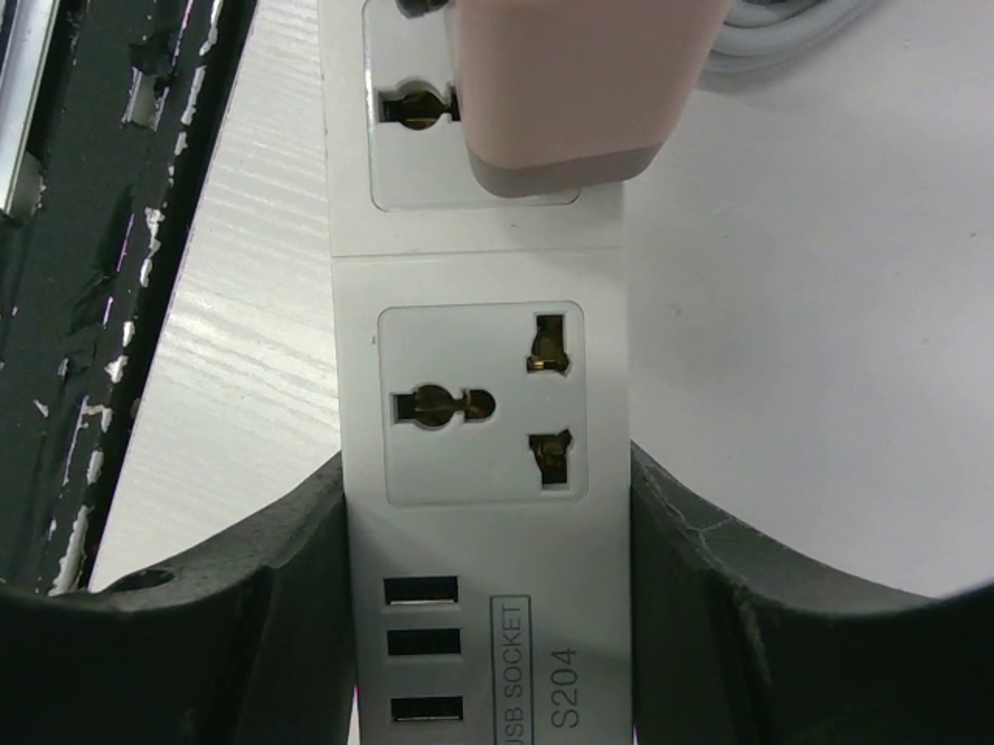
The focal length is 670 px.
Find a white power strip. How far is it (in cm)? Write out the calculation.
Location: (479, 278)
Endpoints: (340, 379), (627, 364)
Span in pixels = sqrt((627 - 340)^2 + (379 - 364)^2) = 287 px
Real span: about 4.6 cm
Depth = focal length * real span / span in pixels = 670 * 4.6 / 287 = 10.7 cm
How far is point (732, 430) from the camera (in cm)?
21.0
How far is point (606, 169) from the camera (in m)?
0.083
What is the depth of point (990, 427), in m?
0.206
